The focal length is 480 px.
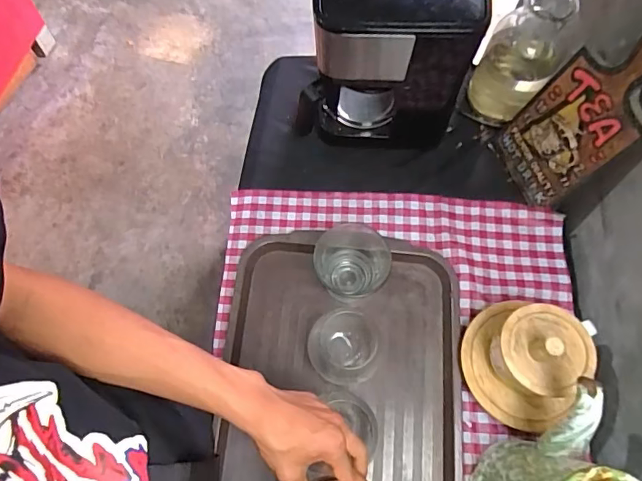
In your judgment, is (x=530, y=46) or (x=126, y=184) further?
(x=126, y=184)

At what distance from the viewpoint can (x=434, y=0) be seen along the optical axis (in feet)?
1.738

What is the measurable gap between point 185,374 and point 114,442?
0.244ft

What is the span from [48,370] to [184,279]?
1.047m

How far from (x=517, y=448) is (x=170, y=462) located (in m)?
0.386

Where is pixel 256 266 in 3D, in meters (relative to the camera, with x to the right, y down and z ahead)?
(-0.093, 0.037, 0.680)

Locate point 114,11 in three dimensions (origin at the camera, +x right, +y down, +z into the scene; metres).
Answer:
(-0.690, -0.763, 1.546)

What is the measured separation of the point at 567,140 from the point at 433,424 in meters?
0.404

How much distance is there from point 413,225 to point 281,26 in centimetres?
118.6

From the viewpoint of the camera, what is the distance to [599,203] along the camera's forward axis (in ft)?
2.132

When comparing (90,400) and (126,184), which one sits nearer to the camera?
(90,400)

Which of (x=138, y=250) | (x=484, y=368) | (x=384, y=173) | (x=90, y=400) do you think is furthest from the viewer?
(x=138, y=250)

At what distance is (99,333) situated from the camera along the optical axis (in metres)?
0.393

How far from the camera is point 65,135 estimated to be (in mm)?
1462

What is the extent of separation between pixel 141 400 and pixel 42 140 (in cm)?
132.8

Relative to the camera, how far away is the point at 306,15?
5.392 ft

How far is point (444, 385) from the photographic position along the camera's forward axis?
0.641 meters

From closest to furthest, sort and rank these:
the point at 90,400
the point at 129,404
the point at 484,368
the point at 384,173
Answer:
the point at 90,400, the point at 129,404, the point at 484,368, the point at 384,173

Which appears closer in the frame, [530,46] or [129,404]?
[129,404]

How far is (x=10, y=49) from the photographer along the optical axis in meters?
1.347

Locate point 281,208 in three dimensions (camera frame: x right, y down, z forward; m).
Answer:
(-0.060, -0.049, 0.718)

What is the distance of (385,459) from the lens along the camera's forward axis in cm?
60.0

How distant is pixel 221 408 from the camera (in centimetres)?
42.7
